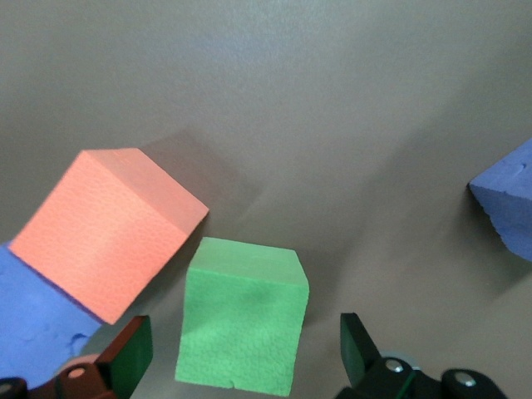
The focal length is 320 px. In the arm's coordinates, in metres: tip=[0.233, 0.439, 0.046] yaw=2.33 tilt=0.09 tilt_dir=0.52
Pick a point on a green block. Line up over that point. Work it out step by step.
Green block: at (246, 291)
Going straight down, the gripper lands at: (246, 317)
Offset right in the picture ≈ 0.001 m
Offset up in the picture ≈ 0.018 m
Picture right, in the arm's axes = (cos(yaw), sin(yaw)) = (cos(2.33), sin(2.33)) = (-0.688, 0.725)
Picture up, in the arm's axes = (-sin(yaw), cos(yaw)) = (-0.725, -0.688)
Move = offset right · picture right + offset up · picture up = 0.001 · (-0.688, 0.725) + 0.018 · (-0.725, -0.688) = (-0.014, -0.012) m
Goal = tip + move = (0.233, 0.439) + (-0.014, -0.012) = (0.219, 0.427) m
Distance to move = √((-0.014)² + (-0.012)²) = 0.018 m
Lined up before moving (within 0.02 m)? 0.018 < 0.02, so yes
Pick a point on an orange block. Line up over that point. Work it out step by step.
Orange block: at (113, 220)
Going straight down, the gripper lands at: (246, 317)
Offset right in the picture ≈ -0.057 m
Offset up in the picture ≈ 0.055 m
Picture right, in the arm's axes = (cos(yaw), sin(yaw)) = (cos(2.33), sin(2.33)) = (-0.688, 0.725)
Picture up, in the arm's axes = (-sin(yaw), cos(yaw)) = (-0.725, -0.688)
Move = offset right · picture right + offset up · picture up = -0.057 · (-0.688, 0.725) + 0.055 · (-0.725, -0.688) = (-0.001, -0.079) m
Goal = tip + move = (0.233, 0.439) + (-0.001, -0.079) = (0.232, 0.360) m
Distance to move = √((-0.001)² + (-0.079)²) = 0.079 m
Lined up before moving (within 0.02 m)? 0.079 ≥ 0.02, so no
